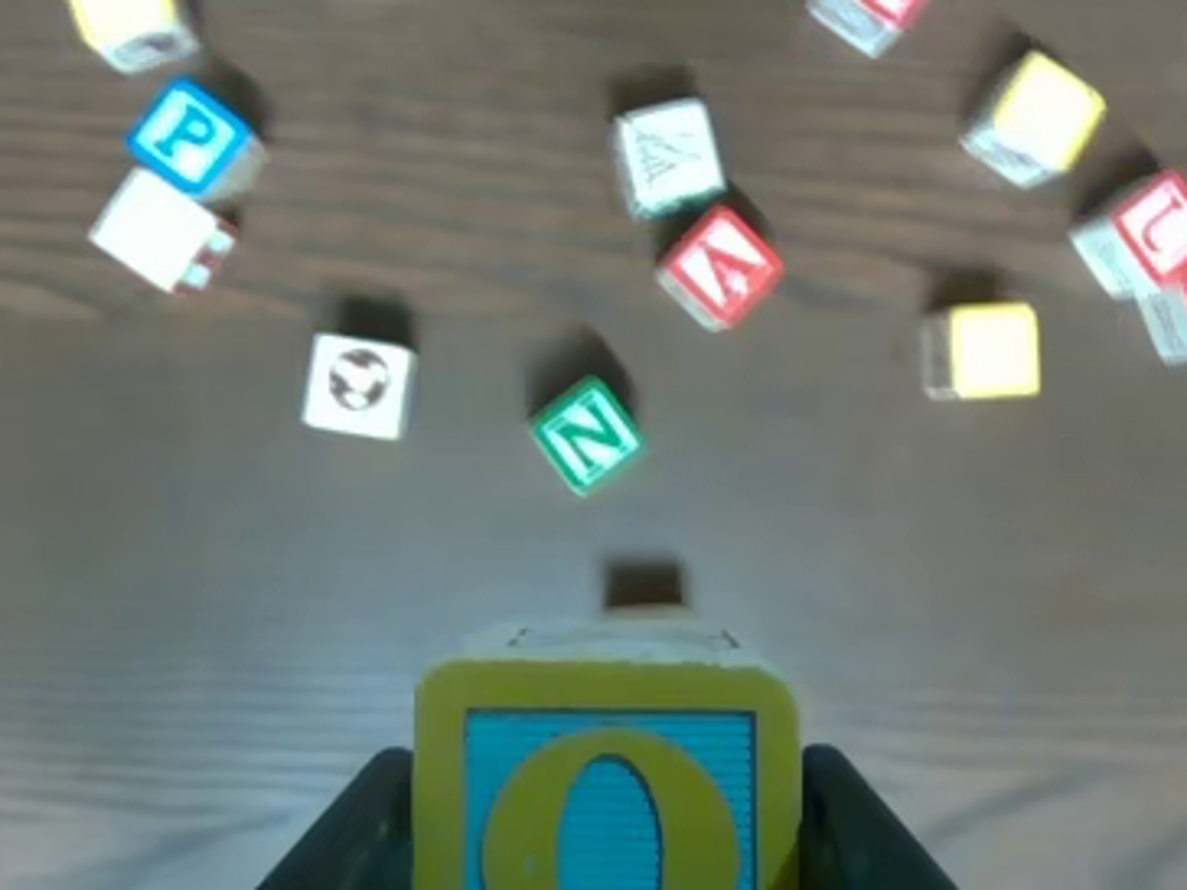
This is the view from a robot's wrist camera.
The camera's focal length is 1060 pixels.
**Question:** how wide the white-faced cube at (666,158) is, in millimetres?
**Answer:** The white-faced cube at (666,158): about 34 millimetres.

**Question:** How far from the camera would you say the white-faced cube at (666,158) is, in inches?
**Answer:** Around 14.0 inches.

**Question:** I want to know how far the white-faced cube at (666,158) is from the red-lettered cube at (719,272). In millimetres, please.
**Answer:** Around 42 millimetres, point to point.

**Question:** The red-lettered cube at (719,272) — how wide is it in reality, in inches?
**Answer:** About 1.3 inches across.

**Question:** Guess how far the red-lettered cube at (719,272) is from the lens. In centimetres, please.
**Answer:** The camera is 35.8 centimetres from the red-lettered cube at (719,272).

